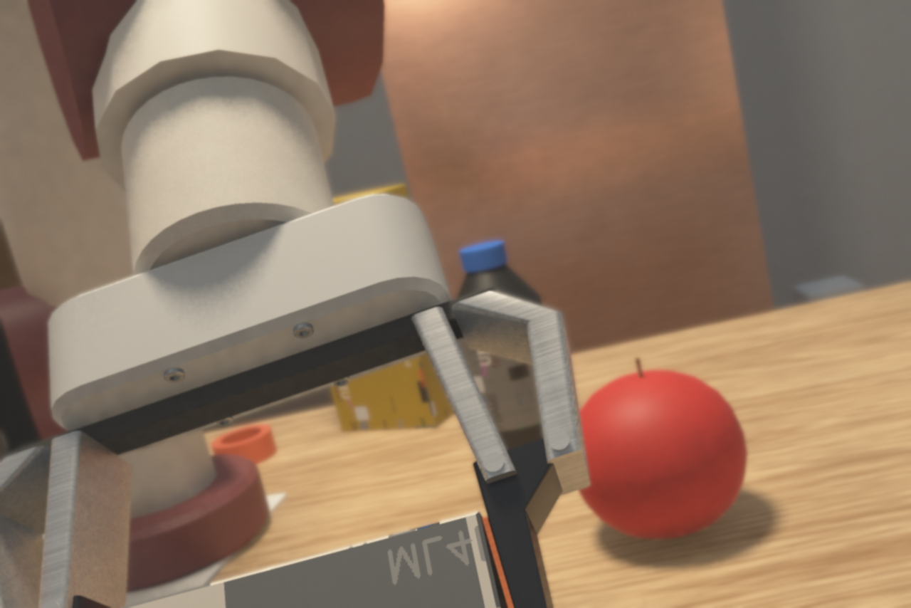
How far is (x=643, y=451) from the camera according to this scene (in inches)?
16.19

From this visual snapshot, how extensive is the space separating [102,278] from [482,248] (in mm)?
230

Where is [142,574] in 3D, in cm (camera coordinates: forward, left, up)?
(51.5, 17.3, -14.9)

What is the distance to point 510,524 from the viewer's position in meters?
0.199

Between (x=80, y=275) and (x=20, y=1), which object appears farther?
(x=80, y=275)

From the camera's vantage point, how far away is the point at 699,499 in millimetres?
413

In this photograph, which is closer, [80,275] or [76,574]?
[76,574]

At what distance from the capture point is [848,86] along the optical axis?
3.166 metres

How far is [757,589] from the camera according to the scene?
386 mm

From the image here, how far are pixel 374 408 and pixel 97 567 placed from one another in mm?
488

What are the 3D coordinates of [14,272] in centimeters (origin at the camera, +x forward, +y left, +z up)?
(410.1, 194.1, 13.9)

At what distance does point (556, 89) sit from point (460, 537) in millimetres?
1535

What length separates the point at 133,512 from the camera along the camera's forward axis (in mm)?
535

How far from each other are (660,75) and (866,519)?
1338 mm

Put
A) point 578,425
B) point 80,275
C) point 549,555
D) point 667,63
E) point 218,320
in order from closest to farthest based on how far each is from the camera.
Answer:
point 578,425 → point 218,320 → point 549,555 → point 80,275 → point 667,63

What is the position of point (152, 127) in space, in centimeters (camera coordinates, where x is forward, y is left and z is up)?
(25.6, 8.3, 4.8)

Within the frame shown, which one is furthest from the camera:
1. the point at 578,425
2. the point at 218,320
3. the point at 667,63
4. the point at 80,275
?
the point at 667,63

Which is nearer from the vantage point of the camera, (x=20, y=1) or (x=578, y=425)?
(x=578, y=425)

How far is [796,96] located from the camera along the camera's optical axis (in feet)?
10.617

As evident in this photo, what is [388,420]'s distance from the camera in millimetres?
708

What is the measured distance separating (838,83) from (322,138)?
325.4 cm

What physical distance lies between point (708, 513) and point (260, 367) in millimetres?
257

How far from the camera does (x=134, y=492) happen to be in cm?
53.3
